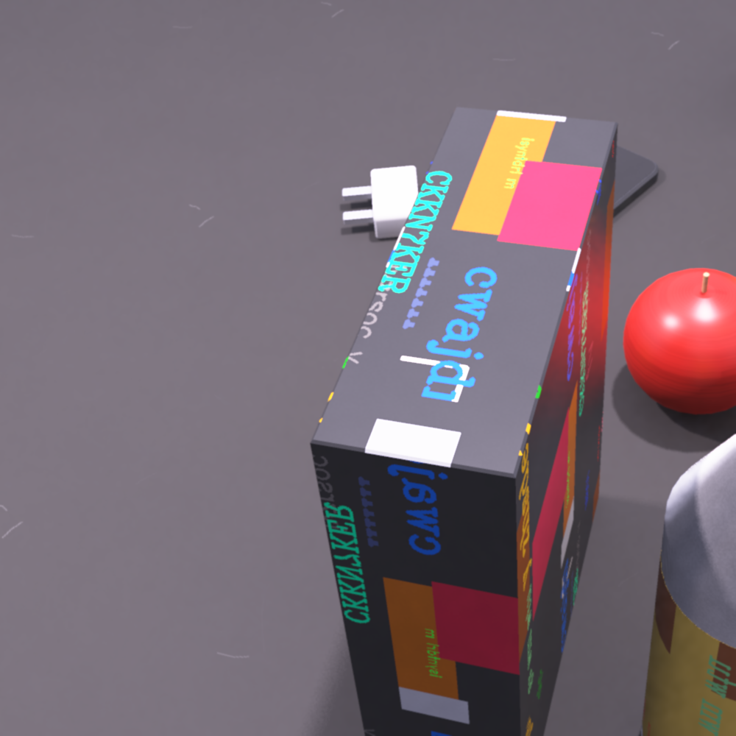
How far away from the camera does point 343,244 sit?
0.754 m

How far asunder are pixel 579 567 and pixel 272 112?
1.340 ft

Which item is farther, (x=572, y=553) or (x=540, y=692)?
(x=572, y=553)

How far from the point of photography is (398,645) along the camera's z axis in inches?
17.10

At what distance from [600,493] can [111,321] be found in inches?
11.28

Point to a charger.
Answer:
[386,199]

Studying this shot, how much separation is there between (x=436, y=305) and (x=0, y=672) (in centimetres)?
29.0

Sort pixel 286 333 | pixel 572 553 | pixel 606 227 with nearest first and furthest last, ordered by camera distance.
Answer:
pixel 606 227 → pixel 572 553 → pixel 286 333

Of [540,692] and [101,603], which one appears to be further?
[101,603]

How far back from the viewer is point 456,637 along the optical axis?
1.379 ft

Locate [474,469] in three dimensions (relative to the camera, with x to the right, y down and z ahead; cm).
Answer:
(2.9, 2.8, 35.8)

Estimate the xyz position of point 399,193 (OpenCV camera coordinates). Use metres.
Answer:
(0.018, -0.100, 0.753)

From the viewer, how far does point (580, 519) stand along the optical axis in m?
0.542

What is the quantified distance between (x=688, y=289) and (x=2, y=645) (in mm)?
349

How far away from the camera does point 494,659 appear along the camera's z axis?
16.66 inches

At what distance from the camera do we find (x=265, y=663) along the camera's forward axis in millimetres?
564

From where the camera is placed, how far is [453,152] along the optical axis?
457 mm

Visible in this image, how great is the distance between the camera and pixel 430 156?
2.639ft
